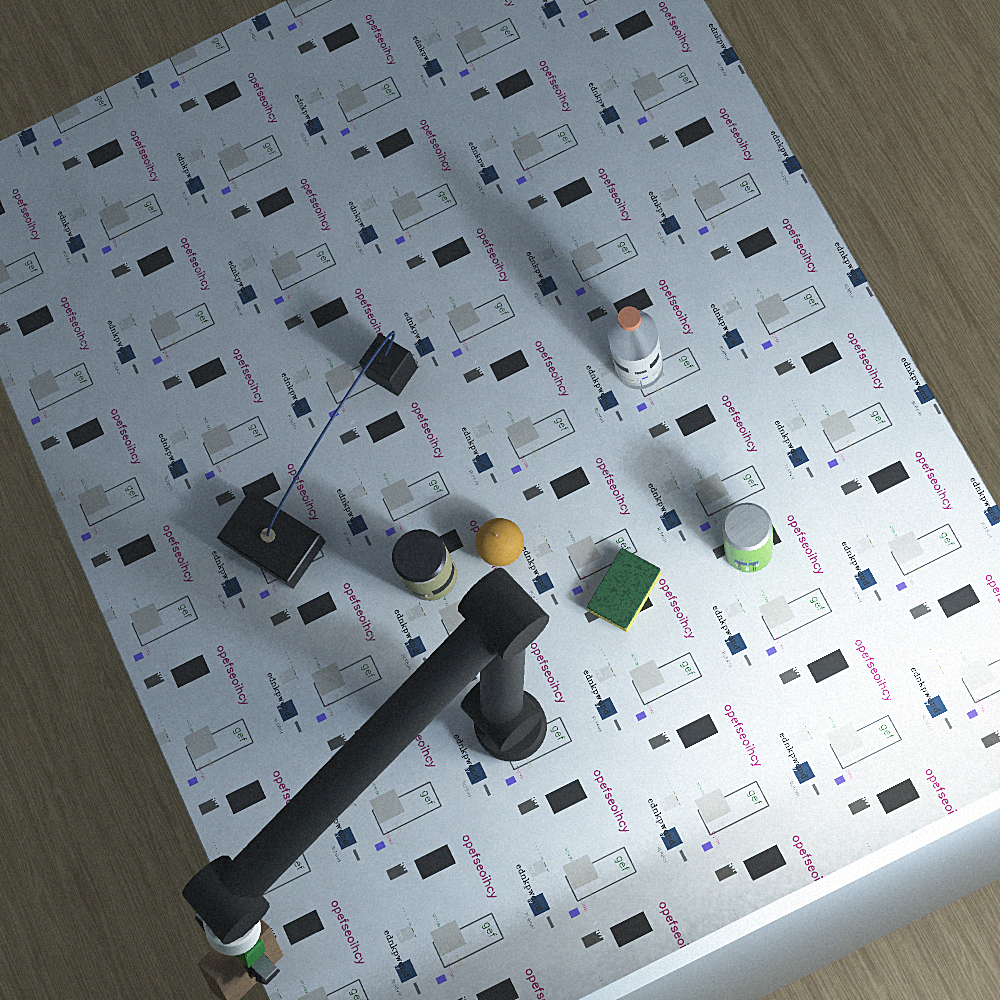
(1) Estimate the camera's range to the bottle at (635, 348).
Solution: About 3.13 m
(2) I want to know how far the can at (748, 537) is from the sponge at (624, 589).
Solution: About 0.20 m
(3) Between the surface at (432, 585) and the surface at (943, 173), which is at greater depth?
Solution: The surface at (943, 173)
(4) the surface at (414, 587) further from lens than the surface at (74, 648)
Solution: No
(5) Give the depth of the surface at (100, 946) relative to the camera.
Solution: About 3.95 m
